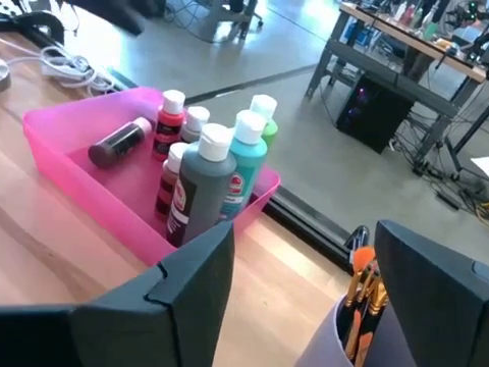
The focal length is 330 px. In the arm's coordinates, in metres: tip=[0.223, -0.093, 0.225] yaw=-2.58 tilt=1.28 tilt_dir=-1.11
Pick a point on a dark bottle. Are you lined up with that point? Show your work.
Dark bottle: pixel (118, 143)
Where the gripper would land if it went straight down: below the image
Offset right in the image ≈ -0.167 m
Offset up in the image ≈ 0.294 m
Image right, in the arm's axes = (cos(yaw), sin(yaw)) = (cos(-2.58), sin(-2.58)) = (-0.846, -0.533)
Image up, in the arm's axes = (-sin(yaw), cos(yaw)) = (0.533, -0.846)
Move = offset right × image right + offset up × image up = -0.167 × (-0.846, -0.533) + 0.294 × (0.533, -0.846) = (0.298, -0.160) m
Target = tip + move = (0.223, -0.093) + (0.298, -0.160) = (0.521, -0.253) m
Distance to move = √(0.298² + (-0.160)²) = 0.338 m
Lined up (within 0.02 m)? 0.338 ≥ 0.02, so no
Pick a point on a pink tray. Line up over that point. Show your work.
Pink tray: pixel (78, 174)
Where the gripper would land if it went straight down: below the image
Offset right in the image ≈ -0.166 m
Offset up in the image ≈ 0.186 m
Image right, in the arm's axes = (cos(yaw), sin(yaw)) = (cos(-2.58), sin(-2.58)) = (-0.846, -0.533)
Image up, in the arm's axes = (-sin(yaw), cos(yaw)) = (0.533, -0.846)
Move = offset right × image right + offset up × image up = -0.166 × (-0.846, -0.533) + 0.186 × (0.533, -0.846) = (0.240, -0.069) m
Target = tip + move = (0.223, -0.093) + (0.240, -0.069) = (0.463, -0.162) m
Distance to move = √(0.240² + (-0.069)²) = 0.250 m
Lined up to begin with (within 0.02 m)? 0.250 ≥ 0.02, so no
